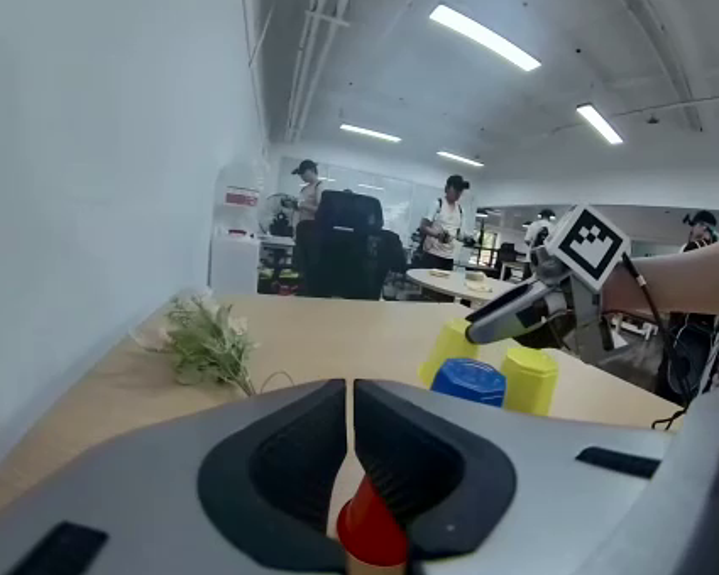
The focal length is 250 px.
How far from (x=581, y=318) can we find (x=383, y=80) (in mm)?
4909

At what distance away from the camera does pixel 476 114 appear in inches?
161.67

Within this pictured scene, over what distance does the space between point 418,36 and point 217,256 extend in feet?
11.858

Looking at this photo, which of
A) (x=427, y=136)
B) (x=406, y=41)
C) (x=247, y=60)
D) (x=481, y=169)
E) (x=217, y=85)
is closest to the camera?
(x=217, y=85)

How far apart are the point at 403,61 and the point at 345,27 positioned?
3.443ft

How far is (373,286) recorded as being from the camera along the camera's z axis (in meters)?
1.306

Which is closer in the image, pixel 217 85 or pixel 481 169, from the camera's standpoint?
pixel 217 85

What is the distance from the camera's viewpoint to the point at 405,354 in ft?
1.733

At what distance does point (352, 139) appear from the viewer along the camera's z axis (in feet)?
15.583

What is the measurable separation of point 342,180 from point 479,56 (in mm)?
3379

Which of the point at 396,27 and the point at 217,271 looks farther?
the point at 396,27

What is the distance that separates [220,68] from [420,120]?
500.2 cm

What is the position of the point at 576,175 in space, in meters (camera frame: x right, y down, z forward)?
(4.247, -2.055, 3.794)

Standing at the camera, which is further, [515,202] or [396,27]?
[515,202]

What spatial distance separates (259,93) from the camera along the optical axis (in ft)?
6.870

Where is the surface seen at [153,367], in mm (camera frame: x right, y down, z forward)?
(-311, 131, 323)

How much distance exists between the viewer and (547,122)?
3670mm

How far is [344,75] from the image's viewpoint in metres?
3.518

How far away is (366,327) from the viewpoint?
650 mm

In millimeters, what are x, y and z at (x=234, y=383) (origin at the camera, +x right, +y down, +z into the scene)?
(-170, 135, 326)

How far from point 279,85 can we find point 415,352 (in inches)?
178.76

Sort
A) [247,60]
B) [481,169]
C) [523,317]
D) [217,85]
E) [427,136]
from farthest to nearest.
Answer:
[481,169] → [427,136] → [247,60] → [217,85] → [523,317]

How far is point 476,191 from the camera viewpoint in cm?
566.9
